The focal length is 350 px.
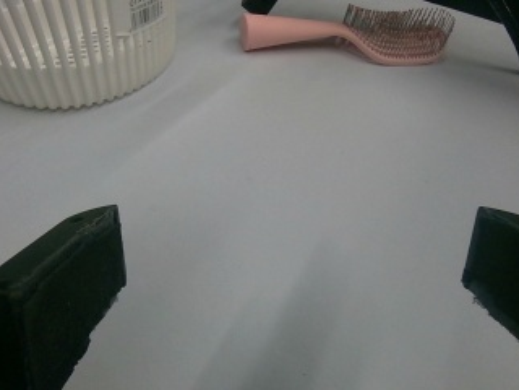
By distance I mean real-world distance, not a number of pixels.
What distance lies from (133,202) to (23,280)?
0.466 ft

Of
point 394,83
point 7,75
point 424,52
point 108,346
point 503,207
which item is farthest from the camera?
point 424,52

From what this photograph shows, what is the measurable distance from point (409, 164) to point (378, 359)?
14.4 cm

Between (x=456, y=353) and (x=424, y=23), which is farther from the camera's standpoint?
(x=424, y=23)

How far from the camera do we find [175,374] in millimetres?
140

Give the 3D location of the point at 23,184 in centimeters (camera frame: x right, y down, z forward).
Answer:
(-12.8, -0.6, 19.2)

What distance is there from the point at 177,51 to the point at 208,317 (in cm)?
24.5

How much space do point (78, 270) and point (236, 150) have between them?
0.172 meters

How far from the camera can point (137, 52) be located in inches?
9.21

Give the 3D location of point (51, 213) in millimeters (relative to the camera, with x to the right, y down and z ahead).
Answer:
(-108, 10, 182)

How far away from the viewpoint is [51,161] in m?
0.206

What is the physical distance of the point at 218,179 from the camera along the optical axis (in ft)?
0.702

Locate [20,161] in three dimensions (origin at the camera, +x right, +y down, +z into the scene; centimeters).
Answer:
(-13.8, -1.9, 20.2)

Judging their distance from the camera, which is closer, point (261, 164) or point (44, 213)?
point (44, 213)

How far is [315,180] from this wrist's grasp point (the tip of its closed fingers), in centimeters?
11.5

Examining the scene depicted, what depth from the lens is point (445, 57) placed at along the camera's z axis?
0.382 metres

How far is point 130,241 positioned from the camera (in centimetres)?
17.7

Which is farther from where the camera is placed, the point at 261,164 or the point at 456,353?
the point at 261,164

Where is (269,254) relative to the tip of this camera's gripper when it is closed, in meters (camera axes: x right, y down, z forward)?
(-0.005, 0.023, 0.070)

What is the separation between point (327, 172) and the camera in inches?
9.09

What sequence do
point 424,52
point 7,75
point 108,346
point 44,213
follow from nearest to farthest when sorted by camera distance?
point 108,346 < point 44,213 < point 7,75 < point 424,52

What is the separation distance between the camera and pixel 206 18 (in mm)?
369

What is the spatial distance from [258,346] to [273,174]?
0.107 metres

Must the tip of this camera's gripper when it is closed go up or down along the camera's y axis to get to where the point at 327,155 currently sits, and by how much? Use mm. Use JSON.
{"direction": "up", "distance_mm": 35}

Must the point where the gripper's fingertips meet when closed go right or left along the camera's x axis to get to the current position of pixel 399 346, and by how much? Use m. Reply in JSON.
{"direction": "right", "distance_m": 0.053}

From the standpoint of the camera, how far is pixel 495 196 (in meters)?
0.238

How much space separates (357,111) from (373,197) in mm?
96
